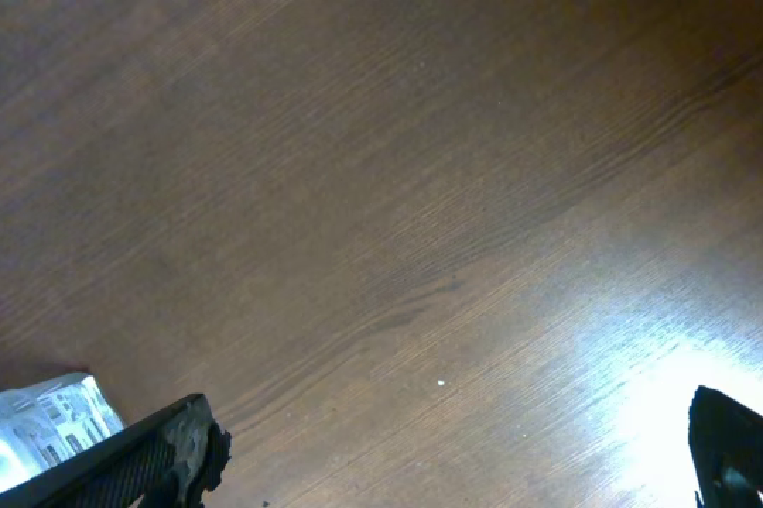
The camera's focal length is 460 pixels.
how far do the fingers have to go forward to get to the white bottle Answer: 0.176 m
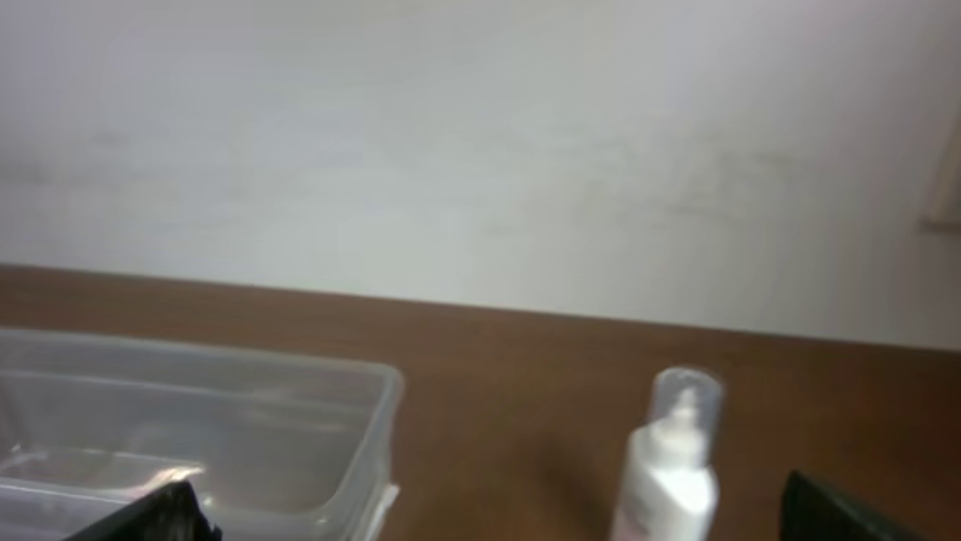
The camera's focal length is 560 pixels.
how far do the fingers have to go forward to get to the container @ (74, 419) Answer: 0.269 m
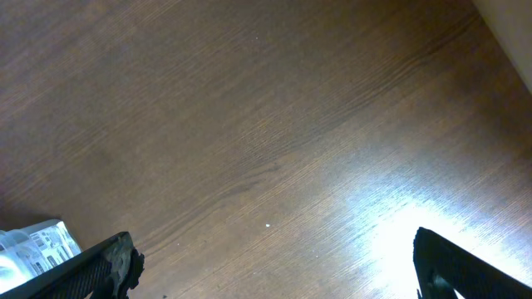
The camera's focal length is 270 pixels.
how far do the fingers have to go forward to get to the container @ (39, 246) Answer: 0.176 m
